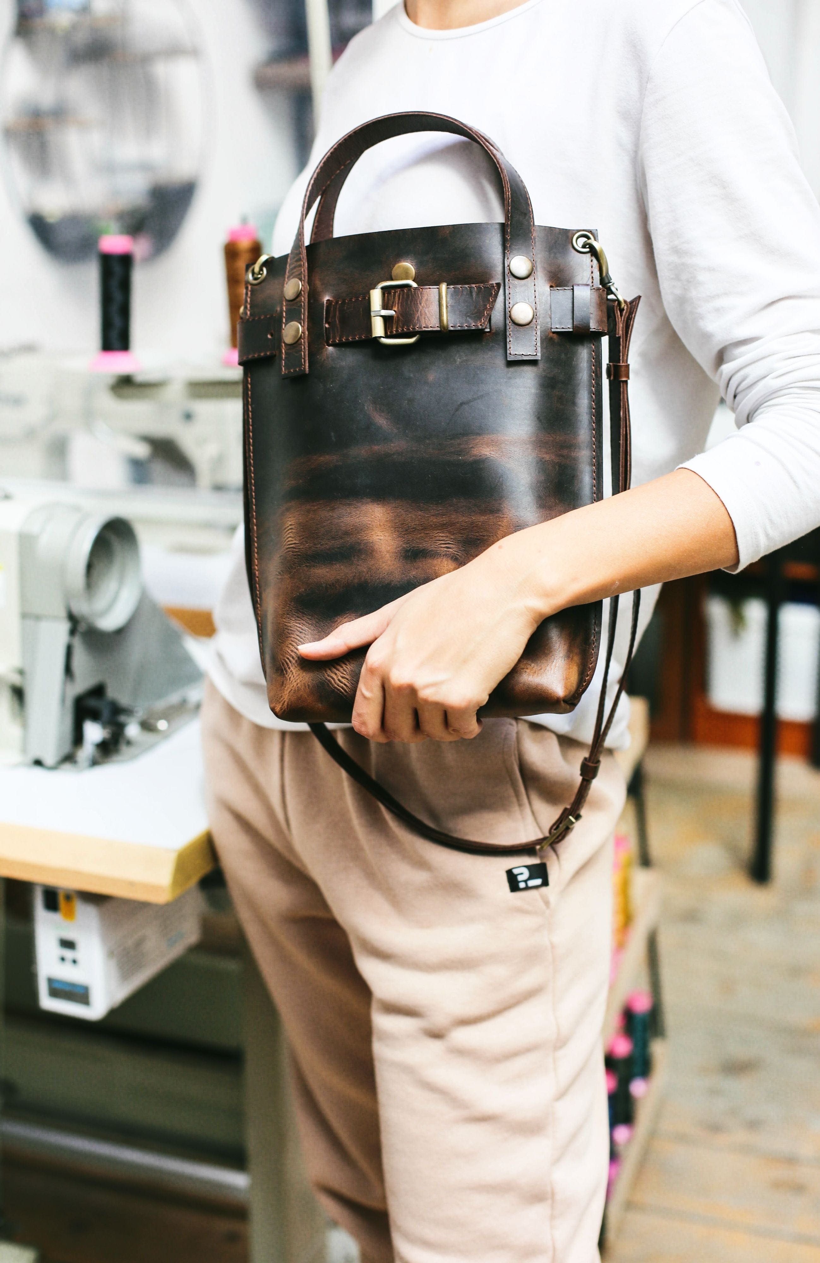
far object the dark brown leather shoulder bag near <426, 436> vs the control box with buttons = control box with buttons
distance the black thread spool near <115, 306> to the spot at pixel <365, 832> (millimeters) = 1011
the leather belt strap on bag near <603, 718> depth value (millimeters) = 1107
